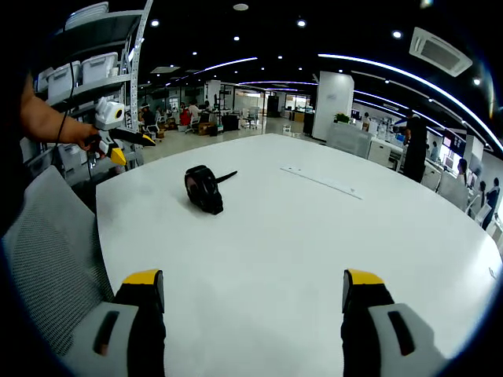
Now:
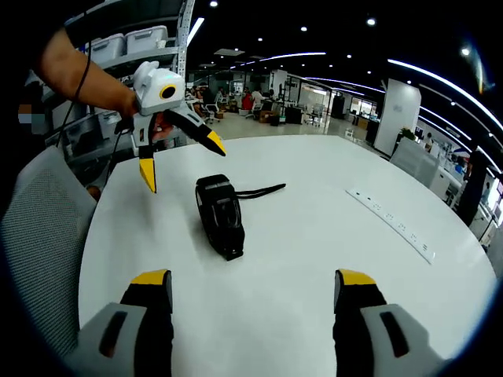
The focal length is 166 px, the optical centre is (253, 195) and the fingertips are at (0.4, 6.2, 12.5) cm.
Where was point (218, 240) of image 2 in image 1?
[207, 203]
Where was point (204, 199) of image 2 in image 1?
[196, 179]
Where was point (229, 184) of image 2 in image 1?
[208, 169]
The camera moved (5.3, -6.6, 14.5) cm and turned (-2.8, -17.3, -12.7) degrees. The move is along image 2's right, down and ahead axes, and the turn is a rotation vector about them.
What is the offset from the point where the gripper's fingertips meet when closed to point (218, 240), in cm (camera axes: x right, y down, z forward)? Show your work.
Same point in image 1: (207, 203)
Lens distortion: small
Corrected for the turn = (207, 203) rotated by (2.8, 17.3, 12.7) degrees = (258, 190)
Shift in y = 190 − 240 = -50 px
Pixels from centre = 190 − 195 = -5 px
Depth = (focal length × move down − pixels from centre × move ahead) ÷ shift = (166 × (-6.6) − (-5) × 14.5) ÷ (-50) = (-1095.6 − (-72.5)) ÷ (-50) = -1023.1 ÷ (-50) = 20.5 cm
Right of the camera ≈ -4.6 cm
Down from the camera ≈ 5.9 cm
From the fingertips = (right, down, depth) − fingertips = (-4.6, 5.9, 20.5) − (0.4, 6.2, 12.5) = (-5.0, -0.3, 8.0) cm
Would the fingertips close on that exact spot? no
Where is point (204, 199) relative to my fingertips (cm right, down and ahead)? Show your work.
Same point in image 1: (196, 179)
Lens distortion: small
Corrected for the turn = (196, 179) rotated by (2.8, 17.3, 12.7) degrees = (253, 166)
Shift in x = 253 − 204 = 49 px
Pixels from centre = 253 − 253 = 0 px
Depth = (focal length × move right − pixels from centre × move ahead) ÷ shift = (166 × 5.3 − 0 × 14.5) ÷ 49 = (879.8 − 0) ÷ 49 = 879.8 ÷ 49 = 18.0 cm
Right of the camera ≈ -5.5 cm
Down from the camera ≈ 0.5 cm
From the fingertips = (right, down, depth) − fingertips = (-5.5, 0.5, 18.0) − (0.4, 6.2, 12.5) = (-5.9, -5.7, 5.5) cm
Would the fingertips close on that exact spot? no
